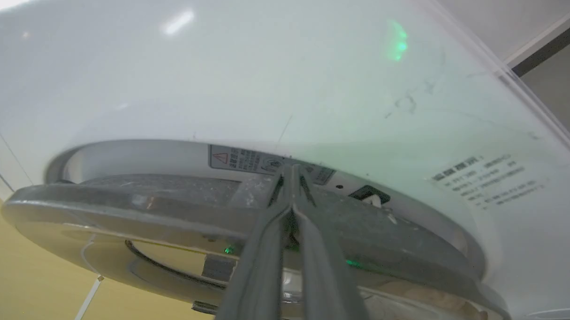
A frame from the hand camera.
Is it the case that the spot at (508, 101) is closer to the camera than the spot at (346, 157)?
yes

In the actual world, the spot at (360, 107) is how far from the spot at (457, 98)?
~3.2 cm

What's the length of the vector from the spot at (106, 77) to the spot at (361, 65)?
~9.8 cm

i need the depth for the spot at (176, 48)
~7.7 cm

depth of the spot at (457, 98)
~7.6 cm

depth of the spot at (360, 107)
~8.5 cm

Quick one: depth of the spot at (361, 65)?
~7.3 cm

